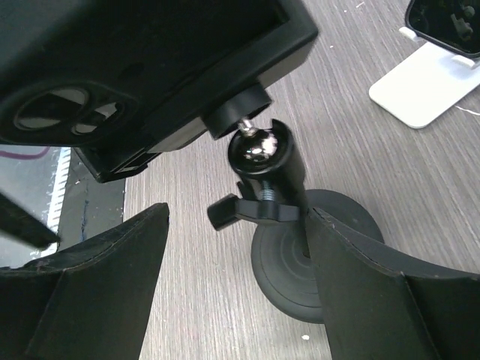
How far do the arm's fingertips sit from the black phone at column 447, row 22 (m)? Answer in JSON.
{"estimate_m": 0.223}
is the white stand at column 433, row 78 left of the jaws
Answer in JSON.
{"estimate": false}
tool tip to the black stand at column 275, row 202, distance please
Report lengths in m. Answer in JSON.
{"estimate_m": 0.042}
